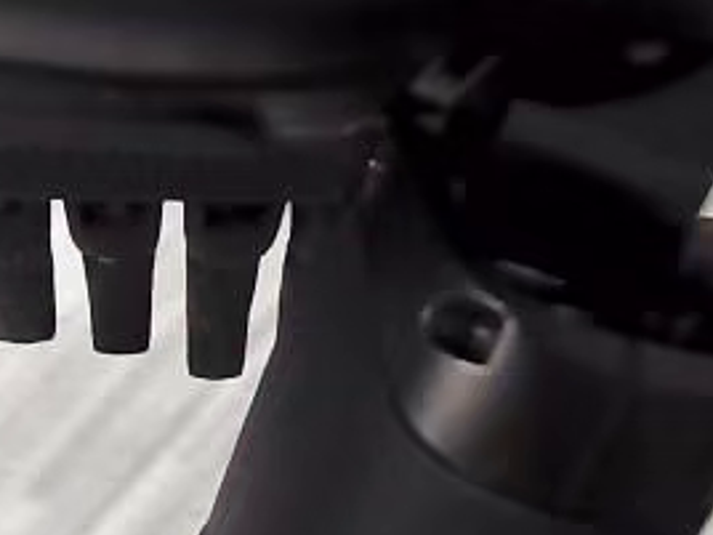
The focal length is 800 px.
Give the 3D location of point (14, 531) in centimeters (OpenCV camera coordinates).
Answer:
(-26.6, 20.4, 56.9)

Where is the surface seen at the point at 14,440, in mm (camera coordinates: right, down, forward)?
(-274, 137, 595)

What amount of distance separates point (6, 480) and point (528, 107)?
2.047 feet

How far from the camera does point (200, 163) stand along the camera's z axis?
2.50 inches

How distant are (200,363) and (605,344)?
13.2 cm

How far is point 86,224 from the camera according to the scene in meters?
0.12

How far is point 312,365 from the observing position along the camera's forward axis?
0.07m

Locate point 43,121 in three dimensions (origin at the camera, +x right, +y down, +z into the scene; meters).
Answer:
(-0.022, -0.010, 0.055)

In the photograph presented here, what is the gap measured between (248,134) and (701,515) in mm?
47

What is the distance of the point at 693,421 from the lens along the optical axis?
0.06m

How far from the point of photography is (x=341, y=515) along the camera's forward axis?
0.07 m

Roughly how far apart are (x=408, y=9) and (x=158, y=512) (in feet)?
1.92

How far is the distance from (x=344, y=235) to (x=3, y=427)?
614 mm

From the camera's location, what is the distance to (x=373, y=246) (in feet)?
0.22

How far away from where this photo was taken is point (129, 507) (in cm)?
57.7

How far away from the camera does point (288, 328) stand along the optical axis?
0.08 metres

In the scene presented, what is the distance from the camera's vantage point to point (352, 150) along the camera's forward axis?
63 millimetres

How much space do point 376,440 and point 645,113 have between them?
3.0 cm
